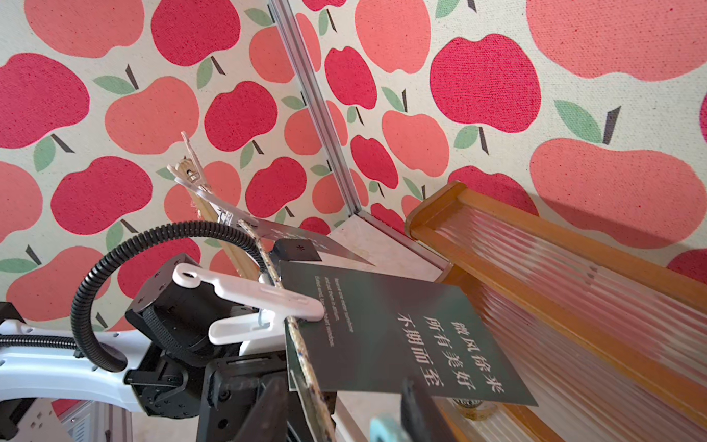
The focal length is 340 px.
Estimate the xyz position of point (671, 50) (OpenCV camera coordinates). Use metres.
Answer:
(0.299, -0.151, 0.328)

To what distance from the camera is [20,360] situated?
12.48 inches

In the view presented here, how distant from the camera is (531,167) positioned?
515 mm

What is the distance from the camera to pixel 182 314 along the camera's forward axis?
0.268m

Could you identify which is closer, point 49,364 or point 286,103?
point 49,364

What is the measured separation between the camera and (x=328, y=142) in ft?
3.174

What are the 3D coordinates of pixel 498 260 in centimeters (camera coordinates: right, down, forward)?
(16.1, 4.0, 39.3)

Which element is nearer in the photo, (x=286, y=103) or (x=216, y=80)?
(x=216, y=80)

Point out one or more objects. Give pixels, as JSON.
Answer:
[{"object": "string", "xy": [313, 399]}]

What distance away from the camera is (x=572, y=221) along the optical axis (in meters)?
0.507

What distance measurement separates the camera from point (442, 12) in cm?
49.3

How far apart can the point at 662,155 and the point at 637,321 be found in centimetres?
18.8

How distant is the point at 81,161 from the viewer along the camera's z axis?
0.679m

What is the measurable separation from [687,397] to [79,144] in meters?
0.928

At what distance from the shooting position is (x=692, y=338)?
0.282 metres

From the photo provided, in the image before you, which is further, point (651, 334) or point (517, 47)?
point (517, 47)

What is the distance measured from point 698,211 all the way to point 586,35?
0.212 metres

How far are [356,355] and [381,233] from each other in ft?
2.507
